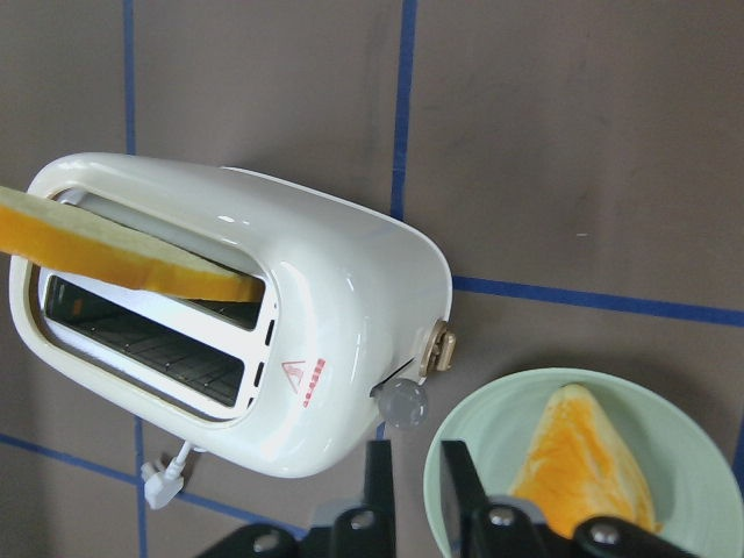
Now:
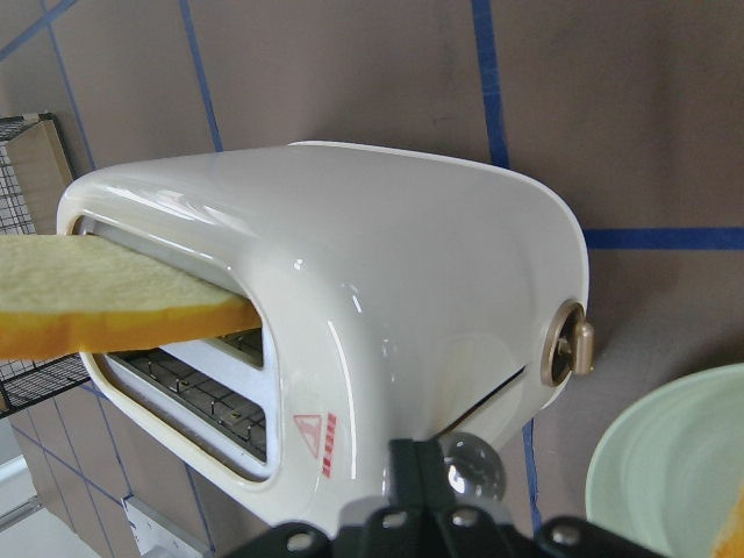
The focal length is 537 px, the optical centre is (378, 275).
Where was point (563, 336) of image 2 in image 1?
[436, 342]
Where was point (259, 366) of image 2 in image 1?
[249, 328]
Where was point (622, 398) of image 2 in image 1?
[454, 397]
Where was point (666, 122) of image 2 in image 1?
[509, 214]
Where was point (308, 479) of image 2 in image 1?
[283, 411]
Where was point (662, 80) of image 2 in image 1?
[510, 188]
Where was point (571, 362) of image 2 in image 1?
[437, 361]
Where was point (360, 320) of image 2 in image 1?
[353, 298]
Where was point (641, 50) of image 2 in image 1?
[501, 167]
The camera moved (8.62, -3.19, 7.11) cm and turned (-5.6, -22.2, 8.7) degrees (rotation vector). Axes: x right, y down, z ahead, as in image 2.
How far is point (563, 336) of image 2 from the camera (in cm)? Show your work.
In image 1: (436, 342)
Lens distortion: small
Without the rotation = (436, 342) rotated by (5.6, 22.2, -8.7) degrees = (673, 266)
Disparity in x = 673 - 563 = 110 px
Pixels from centre = 673 - 378 = 295 px
Depth = (focal length × move right - pixels from centre × move ahead) / disparity = (537 × 8.62 - 295 × 7.11) / 110 = (4628.94 - 2097.45) / 110 = 2531.49 / 110 = 23.0 cm
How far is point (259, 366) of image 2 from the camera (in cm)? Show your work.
In image 1: (249, 328)
Lens distortion: small
Without the rotation = (249, 328) rotated by (5.6, 22.2, -8.7) degrees = (465, 277)
Disparity in x = 465 - 259 = 206 px
Pixels from centre = 465 - 378 = 87 px
Depth = (focal length × move right - pixels from centre × move ahead) / disparity = (537 × 8.62 - 87 × 7.11) / 206 = (4628.94 - 618.57) / 206 = 4010.37 / 206 = 19.5 cm
